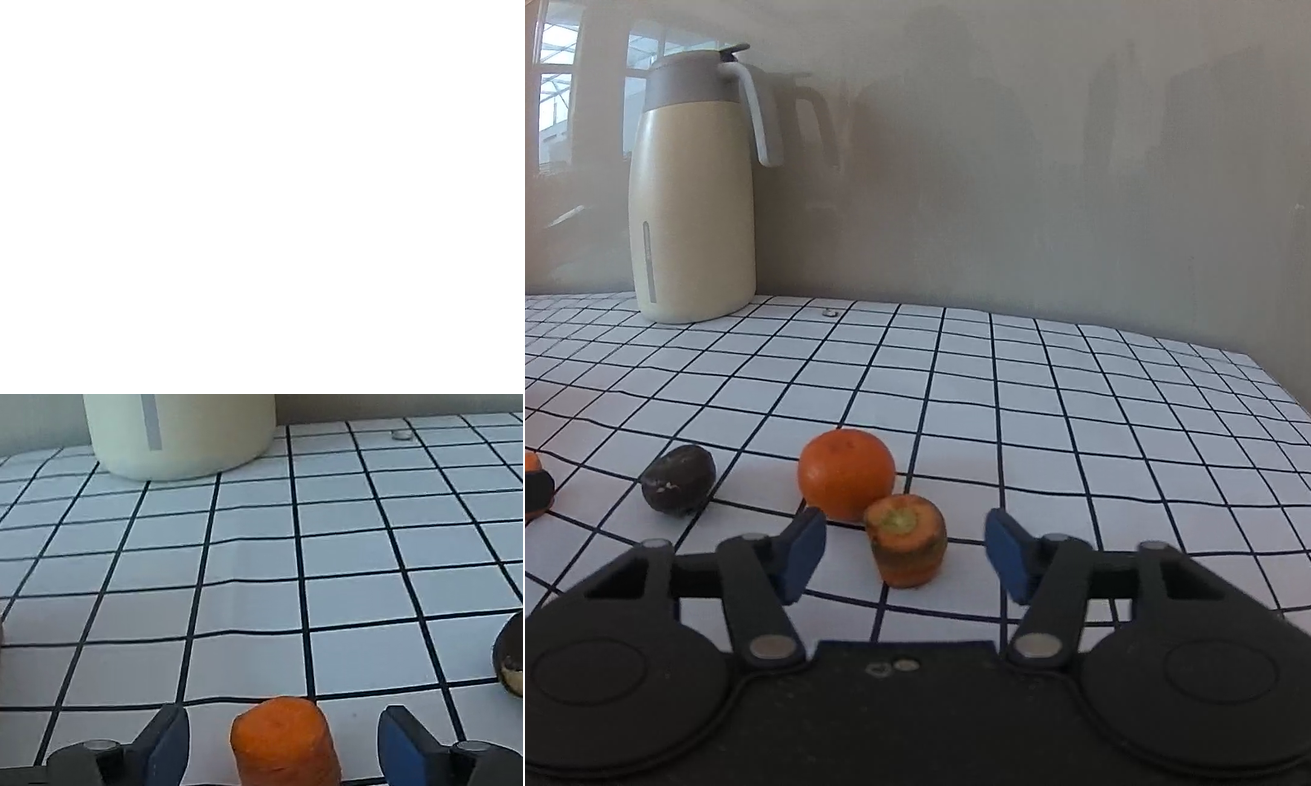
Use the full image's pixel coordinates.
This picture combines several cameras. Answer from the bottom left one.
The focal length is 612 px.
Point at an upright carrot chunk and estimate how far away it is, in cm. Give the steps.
Position in the image: (286, 762)
Edge pixels: (237, 773), (334, 748)
Apparent size = sqrt((334 - 237)**2 + (773 - 748)**2) = 100 px
True size ~ 2.7 cm
Distance from the camera = focal length * true size / apparent size = 612 * 2.7 / 100 = 16.5 cm
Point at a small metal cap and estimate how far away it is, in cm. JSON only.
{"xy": [402, 433], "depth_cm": 43.4}
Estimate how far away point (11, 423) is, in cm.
48.3
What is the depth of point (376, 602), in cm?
25.5
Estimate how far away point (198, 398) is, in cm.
36.1
